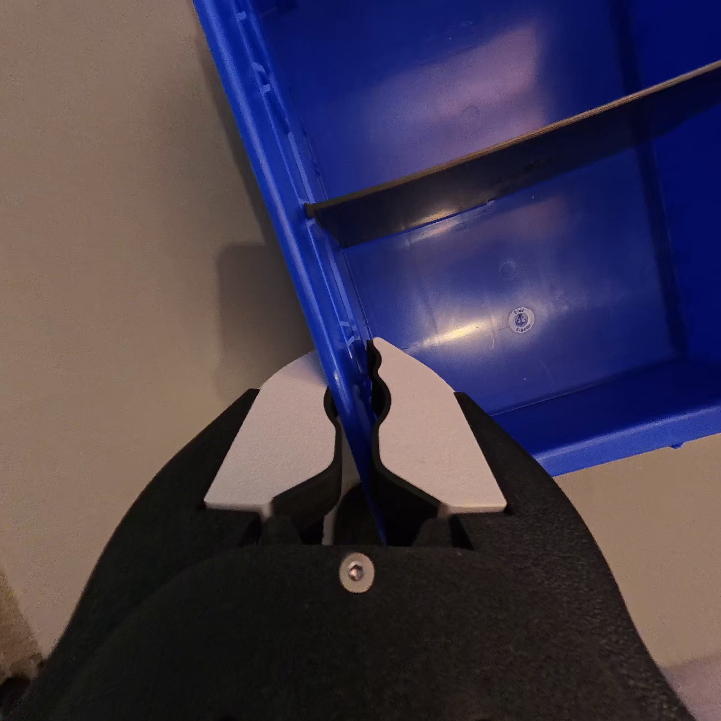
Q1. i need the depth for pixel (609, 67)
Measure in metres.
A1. Pixel (609, 67) sits about 0.16 m away.

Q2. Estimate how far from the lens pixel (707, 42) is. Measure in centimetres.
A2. Approximately 14 cm.

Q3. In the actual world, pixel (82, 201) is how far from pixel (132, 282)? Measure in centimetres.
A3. It comes to 6 cm.

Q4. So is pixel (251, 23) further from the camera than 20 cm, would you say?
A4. no

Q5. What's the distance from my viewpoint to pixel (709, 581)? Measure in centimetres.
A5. The camera is 21 cm from pixel (709, 581).

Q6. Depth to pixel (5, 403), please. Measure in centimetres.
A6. Estimated at 21 cm.

